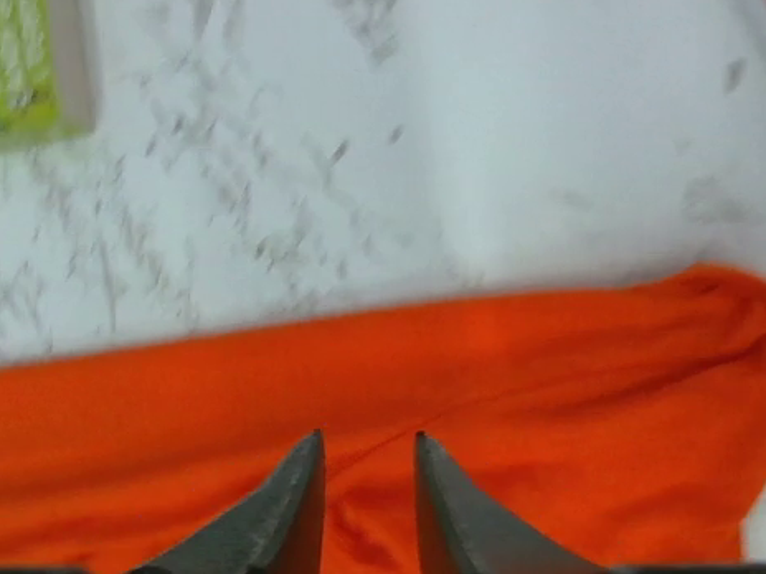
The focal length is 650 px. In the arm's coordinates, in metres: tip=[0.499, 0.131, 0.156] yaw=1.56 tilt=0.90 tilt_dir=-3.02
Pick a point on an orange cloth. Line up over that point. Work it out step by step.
Orange cloth: at (631, 416)
Spot straight below the gripper: (422, 417)
Error right in the picture ≈ 0.083 m
Error up in the picture ≈ 0.001 m
Picture right, in the arm's axes = (cos(yaw), sin(yaw)) = (cos(1.56), sin(1.56)) = (0.011, 1.000)
Picture up, in the arm's axes = (-sin(yaw), cos(yaw)) = (-1.000, 0.011)
Move = error right × picture right + error up × picture up = 0.083 × (0.011, 1.000) + 0.001 × (-1.000, 0.011) = (0.000, 0.083) m
Goal = tip + move = (0.499, 0.131) + (0.000, 0.083) = (0.499, 0.214) m
Length of the move = √(0.000² + 0.083²) = 0.083 m
Lined up before the move (within 0.02 m)? 0.083 ≥ 0.02, so no
